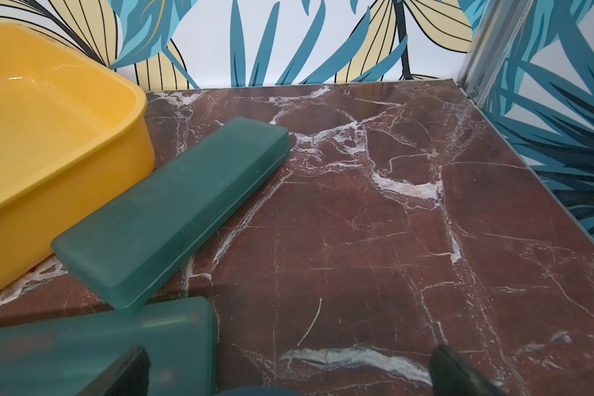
What's the sideways correction so the jaws line up with the green case located at (129, 245)? Tell me briefly.

About 9.7 centimetres to the left.

Forward distance along the gripper's pointing direction, fingertips to the green case located at (129, 245)? Tell me briefly.

Approximately 7.9 centimetres.

